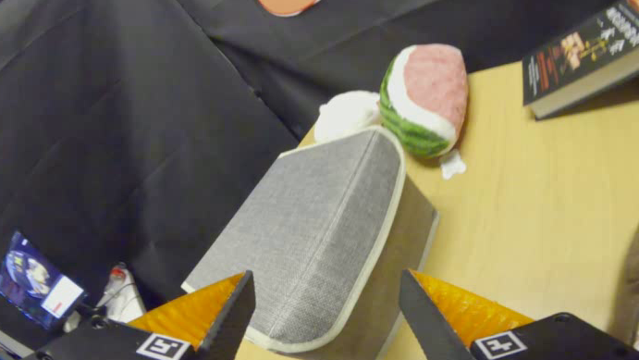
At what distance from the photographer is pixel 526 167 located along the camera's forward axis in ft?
1.13

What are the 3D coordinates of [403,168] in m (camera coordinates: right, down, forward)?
(0.092, -0.013, 0.318)

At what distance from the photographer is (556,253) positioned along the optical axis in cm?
23.9

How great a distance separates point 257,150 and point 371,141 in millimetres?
886

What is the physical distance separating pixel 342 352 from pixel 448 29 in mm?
787

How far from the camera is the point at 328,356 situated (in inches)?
9.45

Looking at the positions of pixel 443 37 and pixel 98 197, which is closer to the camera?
pixel 443 37

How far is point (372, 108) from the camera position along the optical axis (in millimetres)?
584

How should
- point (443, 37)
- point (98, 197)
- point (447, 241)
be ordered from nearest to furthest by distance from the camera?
1. point (447, 241)
2. point (443, 37)
3. point (98, 197)

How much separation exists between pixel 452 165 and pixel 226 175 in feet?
2.85

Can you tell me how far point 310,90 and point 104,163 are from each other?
33.00 inches

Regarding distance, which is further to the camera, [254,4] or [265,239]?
[254,4]

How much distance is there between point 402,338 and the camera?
11.54 inches

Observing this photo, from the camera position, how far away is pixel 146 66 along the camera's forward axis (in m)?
0.90

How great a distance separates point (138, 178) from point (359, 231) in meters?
1.00

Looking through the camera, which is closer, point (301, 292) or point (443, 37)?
point (301, 292)

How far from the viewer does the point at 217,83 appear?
1.02 metres

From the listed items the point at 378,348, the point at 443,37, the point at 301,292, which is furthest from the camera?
the point at 443,37

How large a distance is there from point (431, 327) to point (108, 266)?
4.223ft

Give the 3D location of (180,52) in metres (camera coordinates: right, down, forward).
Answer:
(-0.535, -0.528, 0.936)

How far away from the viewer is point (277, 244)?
0.904ft

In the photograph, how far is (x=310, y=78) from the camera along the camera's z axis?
95.0 cm

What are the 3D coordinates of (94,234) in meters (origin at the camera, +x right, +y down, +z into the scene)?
(-0.881, 0.284, 0.902)
